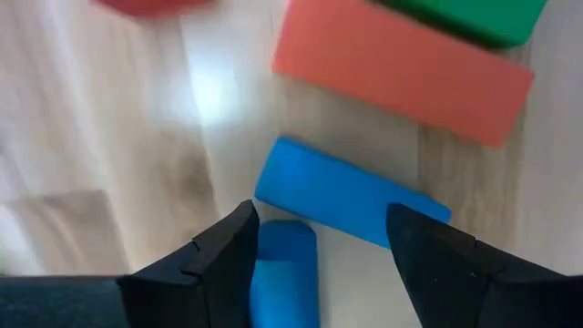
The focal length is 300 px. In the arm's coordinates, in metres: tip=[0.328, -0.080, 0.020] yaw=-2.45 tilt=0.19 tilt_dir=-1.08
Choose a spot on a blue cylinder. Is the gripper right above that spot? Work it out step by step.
Blue cylinder: at (283, 272)
Spot straight below the gripper: (321, 217)
Offset right in the picture ≈ -0.015 m
Offset up in the picture ≈ -0.016 m
Picture right, in the arm's axes = (cos(yaw), sin(yaw)) = (cos(-2.45), sin(-2.45)) = (-0.770, -0.638)
Picture up, in the arm's axes = (-sin(yaw), cos(yaw)) = (0.638, -0.770)
Move = offset right × picture right + offset up × picture up = -0.015 × (-0.770, -0.638) + (-0.016) × (0.638, -0.770) = (0.001, 0.022) m
Goal = tip + move = (0.328, -0.080) + (0.001, 0.022) = (0.329, -0.058) m
Length of the move = √(0.001² + 0.022²) = 0.022 m
Lined up (within 0.02 m)? 0.022 ≥ 0.02, so no
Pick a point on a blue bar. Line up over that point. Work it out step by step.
Blue bar: at (351, 197)
Spot straight below the gripper: (321, 217)
Offset right in the picture ≈ 0.011 m
Offset up in the picture ≈ 0.008 m
Picture right, in the arm's axes = (cos(yaw), sin(yaw)) = (cos(-2.45), sin(-2.45)) = (-0.770, -0.638)
Picture up, in the arm's axes = (-sin(yaw), cos(yaw)) = (0.638, -0.770)
Move = offset right × picture right + offset up × picture up = 0.011 × (-0.770, -0.638) + 0.008 × (0.638, -0.770) = (-0.003, -0.013) m
Goal = tip + move = (0.328, -0.080) + (-0.003, -0.013) = (0.325, -0.093) m
Length of the move = √((-0.003)² + (-0.013)²) = 0.013 m
Lined up before moving (within 0.02 m)? 0.013 < 0.02, so yes
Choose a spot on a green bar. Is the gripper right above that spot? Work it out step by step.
Green bar: at (465, 18)
Spot straight below the gripper: (321, 217)
Offset right in the picture ≈ 0.047 m
Offset up in the picture ≈ 0.069 m
Picture right, in the arm's axes = (cos(yaw), sin(yaw)) = (cos(-2.45), sin(-2.45)) = (-0.770, -0.638)
Picture up, in the arm's axes = (-sin(yaw), cos(yaw)) = (0.638, -0.770)
Move = offset right × picture right + offset up × picture up = 0.047 × (-0.770, -0.638) + 0.069 × (0.638, -0.770) = (0.008, -0.083) m
Goal = tip + move = (0.328, -0.080) + (0.008, -0.083) = (0.336, -0.163) m
Length of the move = √(0.008² + (-0.083)²) = 0.083 m
Lined up (within 0.02 m)? 0.083 ≥ 0.02, so no
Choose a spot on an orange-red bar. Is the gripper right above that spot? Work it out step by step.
Orange-red bar: at (400, 67)
Spot straight below the gripper: (321, 217)
Offset right in the picture ≈ 0.026 m
Offset up in the picture ≈ 0.053 m
Picture right, in the arm's axes = (cos(yaw), sin(yaw)) = (cos(-2.45), sin(-2.45)) = (-0.770, -0.638)
Picture up, in the arm's axes = (-sin(yaw), cos(yaw)) = (0.638, -0.770)
Move = offset right × picture right + offset up × picture up = 0.026 × (-0.770, -0.638) + 0.053 × (0.638, -0.770) = (0.014, -0.057) m
Goal = tip + move = (0.328, -0.080) + (0.014, -0.057) = (0.342, -0.137) m
Length of the move = √(0.014² + (-0.057)²) = 0.059 m
Lined up (within 0.02 m)? 0.059 ≥ 0.02, so no
